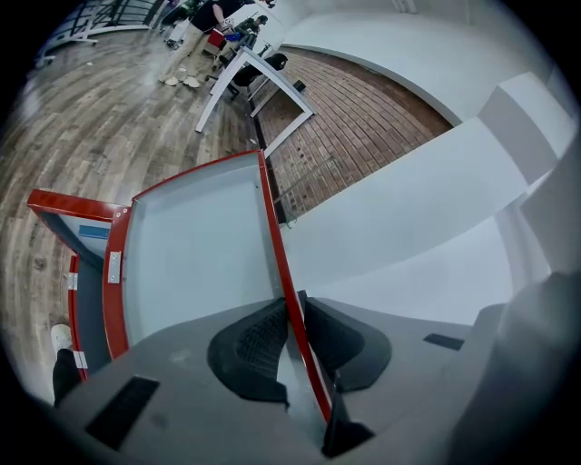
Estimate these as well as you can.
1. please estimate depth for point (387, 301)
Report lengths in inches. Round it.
24 in
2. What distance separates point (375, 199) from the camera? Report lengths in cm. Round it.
56 cm
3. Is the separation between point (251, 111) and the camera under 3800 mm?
yes
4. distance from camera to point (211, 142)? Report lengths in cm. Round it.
95 cm
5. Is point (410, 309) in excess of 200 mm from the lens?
yes
